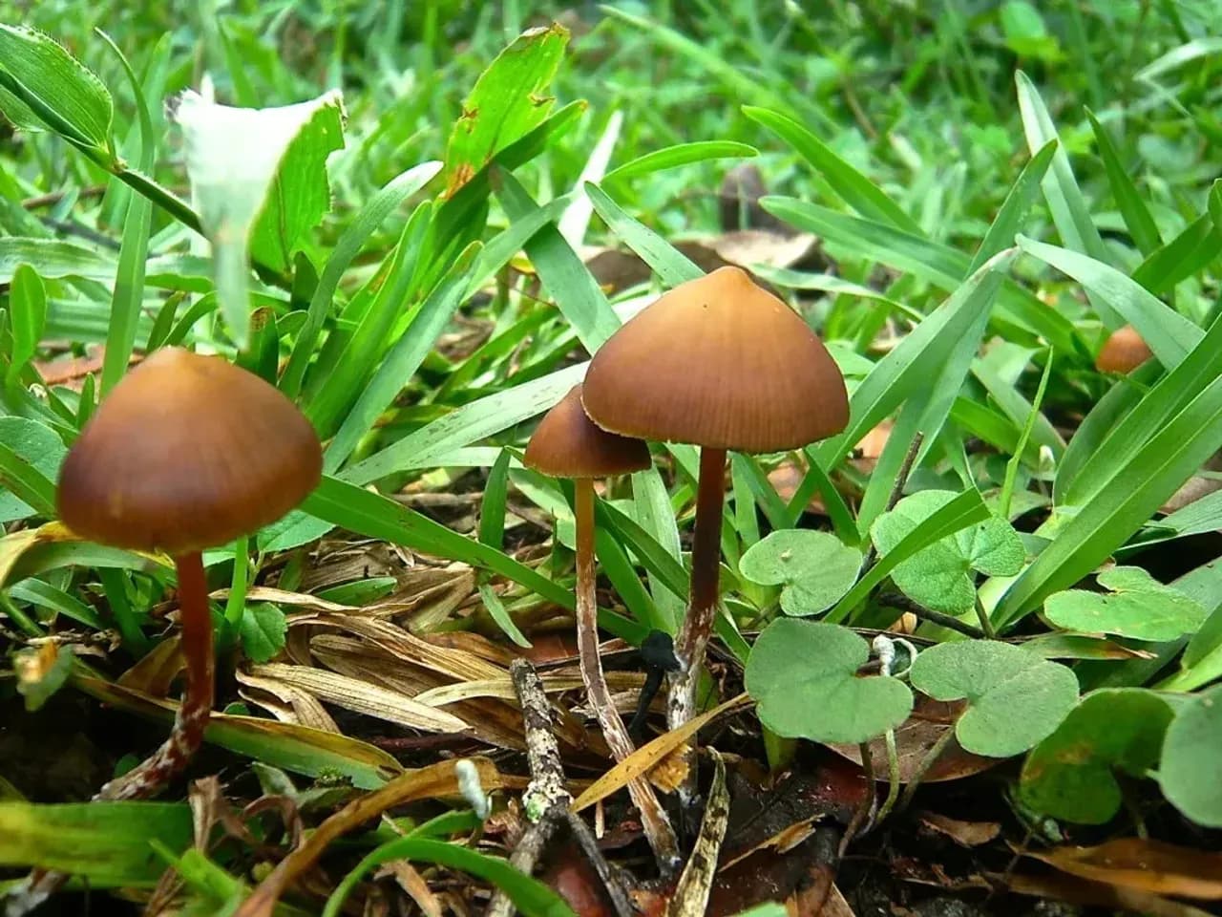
distance camera the fallen dry leaf at <653, 755>
1: 29cm
2: 6cm
3: 17cm
4: 10cm
-> 3
distance camera the tall mushroom at <714, 406>
1: 16cm
2: 8cm
-> 1
distance camera the mushroom stem at <599, 680>
1: 9cm
2: 18cm
3: 4cm
4: 2cm
-> 2
